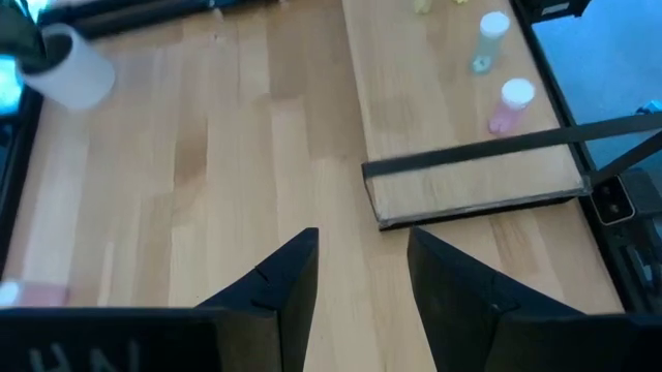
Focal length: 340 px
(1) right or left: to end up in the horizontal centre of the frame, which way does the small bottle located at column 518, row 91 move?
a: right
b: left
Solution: b
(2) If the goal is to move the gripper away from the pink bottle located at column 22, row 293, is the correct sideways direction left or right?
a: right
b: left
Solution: a
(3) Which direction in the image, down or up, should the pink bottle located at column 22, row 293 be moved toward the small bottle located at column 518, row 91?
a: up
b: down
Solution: a
